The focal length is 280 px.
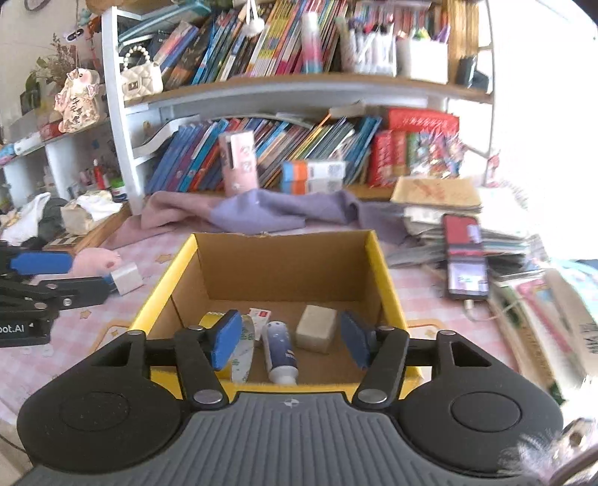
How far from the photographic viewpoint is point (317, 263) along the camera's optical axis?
0.364 metres

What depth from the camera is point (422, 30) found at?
0.406 meters

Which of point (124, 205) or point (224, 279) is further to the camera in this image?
point (124, 205)

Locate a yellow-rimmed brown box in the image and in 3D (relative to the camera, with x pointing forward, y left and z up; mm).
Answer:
(385, 276), at (265, -95, -27)

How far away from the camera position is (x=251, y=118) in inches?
25.10

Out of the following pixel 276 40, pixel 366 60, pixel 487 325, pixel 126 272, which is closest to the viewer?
pixel 487 325

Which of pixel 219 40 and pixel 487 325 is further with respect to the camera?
pixel 219 40

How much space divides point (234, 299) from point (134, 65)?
63.1 centimetres

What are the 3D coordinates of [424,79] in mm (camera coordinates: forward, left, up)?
(471, -294, 367)

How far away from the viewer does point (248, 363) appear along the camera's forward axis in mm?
310

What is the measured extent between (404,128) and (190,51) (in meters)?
0.578

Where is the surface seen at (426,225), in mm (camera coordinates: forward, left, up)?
(453, -244, 41)

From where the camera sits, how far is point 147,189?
72.0cm

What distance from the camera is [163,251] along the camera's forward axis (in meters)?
0.551

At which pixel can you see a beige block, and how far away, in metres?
(315, 328), 0.323 metres

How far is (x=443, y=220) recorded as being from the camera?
437mm

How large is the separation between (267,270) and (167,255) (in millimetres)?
273

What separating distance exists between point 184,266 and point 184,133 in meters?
0.491

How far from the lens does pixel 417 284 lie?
42.0 cm
